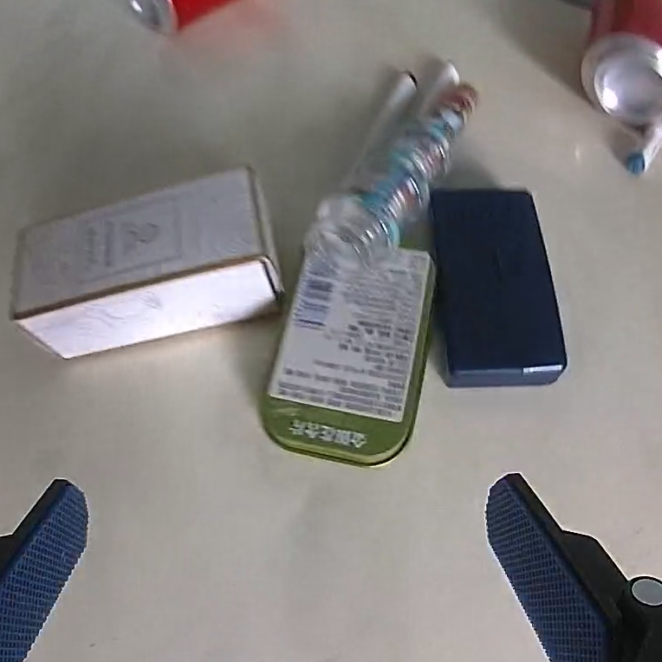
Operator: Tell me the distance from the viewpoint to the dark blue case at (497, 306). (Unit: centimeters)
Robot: 20 centimeters
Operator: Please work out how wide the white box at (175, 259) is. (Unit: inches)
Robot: 2 inches
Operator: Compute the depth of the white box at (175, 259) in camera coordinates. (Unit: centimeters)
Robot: 19 centimeters
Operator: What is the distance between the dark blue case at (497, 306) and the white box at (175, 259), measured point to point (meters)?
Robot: 0.13 meters
